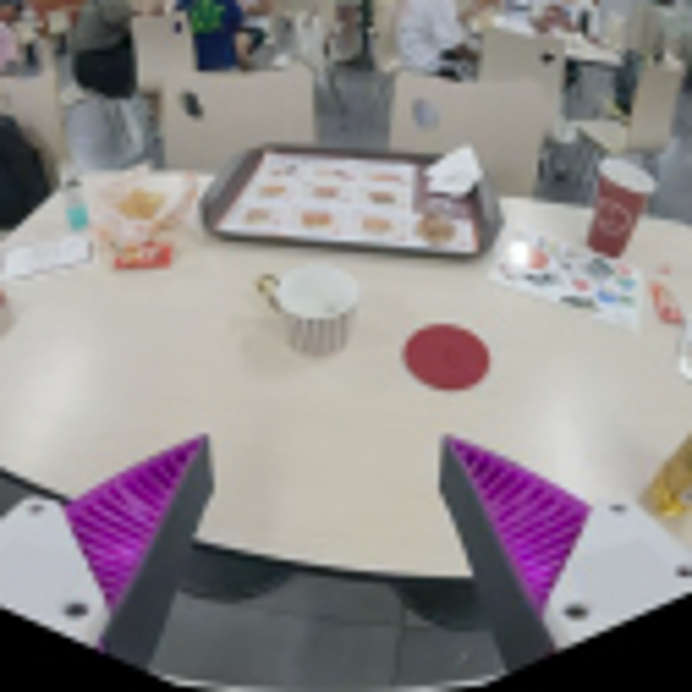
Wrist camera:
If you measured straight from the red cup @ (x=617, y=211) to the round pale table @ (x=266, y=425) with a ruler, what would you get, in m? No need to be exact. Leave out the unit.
0.54
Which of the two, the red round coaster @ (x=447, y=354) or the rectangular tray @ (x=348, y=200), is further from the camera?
rectangular tray
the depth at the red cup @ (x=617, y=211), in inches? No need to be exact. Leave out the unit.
23
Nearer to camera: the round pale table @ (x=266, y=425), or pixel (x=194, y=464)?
pixel (x=194, y=464)
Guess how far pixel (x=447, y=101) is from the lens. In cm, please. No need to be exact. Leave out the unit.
89
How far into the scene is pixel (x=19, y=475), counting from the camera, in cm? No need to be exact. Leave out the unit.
37
